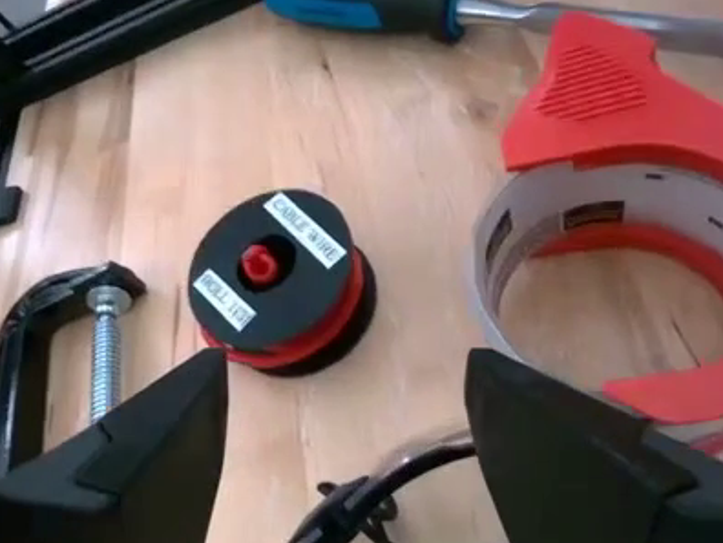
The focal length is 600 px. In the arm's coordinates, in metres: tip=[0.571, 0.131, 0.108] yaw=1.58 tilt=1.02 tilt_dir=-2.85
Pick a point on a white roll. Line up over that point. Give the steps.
White roll: at (661, 264)
Where the gripper would land: (462, 510)
Error right in the image ≈ 0.080 m
Error up in the image ≈ 0.072 m
Image right, in the arm's axes = (cos(yaw), sin(yaw)) = (cos(1.58), sin(1.58)) = (-0.009, 1.000)
Image up, in the arm's axes = (-sin(yaw), cos(yaw)) = (-1.000, -0.009)
Move = error right × image right + error up × image up = 0.080 × (-0.009, 1.000) + 0.072 × (-1.000, -0.009) = (-0.073, 0.079) m
Goal = tip + move = (0.571, 0.131) + (-0.073, 0.079) = (0.498, 0.210) m
Length of the move = √((-0.073)² + 0.079²) = 0.108 m
Lined up already (within 0.02 m)? 0.108 ≥ 0.02, so no
